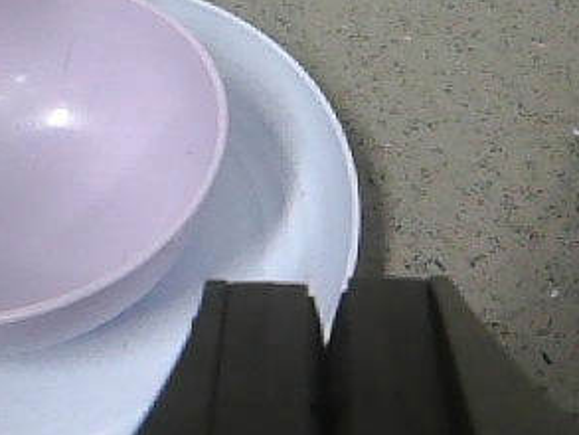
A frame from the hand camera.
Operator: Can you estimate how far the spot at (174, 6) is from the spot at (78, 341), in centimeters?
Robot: 13.5
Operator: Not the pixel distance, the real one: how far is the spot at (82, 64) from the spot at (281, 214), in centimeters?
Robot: 9.0
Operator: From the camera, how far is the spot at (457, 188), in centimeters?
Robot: 36.4
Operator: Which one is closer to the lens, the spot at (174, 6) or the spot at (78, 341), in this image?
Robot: spot at (78, 341)
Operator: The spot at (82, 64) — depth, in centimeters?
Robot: 34.8
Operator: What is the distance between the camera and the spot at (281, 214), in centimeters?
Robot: 33.8
